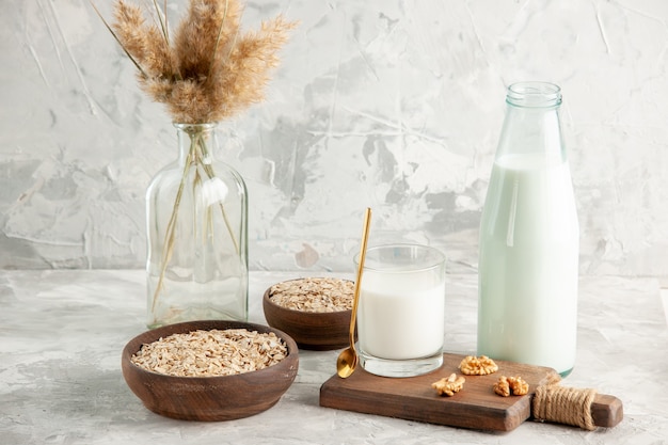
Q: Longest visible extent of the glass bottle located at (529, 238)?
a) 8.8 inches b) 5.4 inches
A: a)
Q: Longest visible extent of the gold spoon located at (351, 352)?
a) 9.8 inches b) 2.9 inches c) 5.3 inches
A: c)
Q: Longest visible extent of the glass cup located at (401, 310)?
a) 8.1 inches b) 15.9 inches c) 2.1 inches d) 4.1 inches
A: d)
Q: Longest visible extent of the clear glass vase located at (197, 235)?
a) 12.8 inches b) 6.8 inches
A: b)
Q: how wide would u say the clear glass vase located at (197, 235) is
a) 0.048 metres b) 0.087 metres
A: b)
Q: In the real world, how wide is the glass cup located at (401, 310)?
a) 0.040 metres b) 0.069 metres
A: b)
